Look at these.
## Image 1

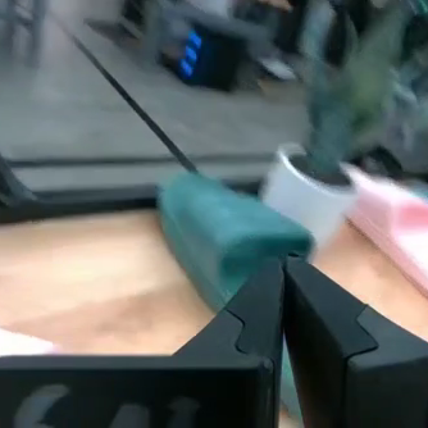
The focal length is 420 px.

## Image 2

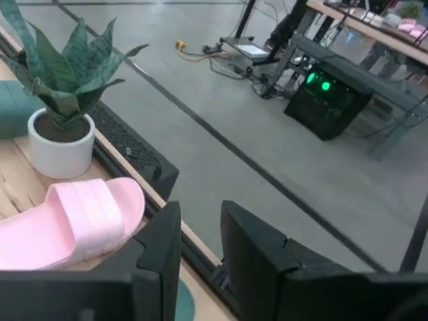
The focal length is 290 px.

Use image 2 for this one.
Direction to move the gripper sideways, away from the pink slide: right.
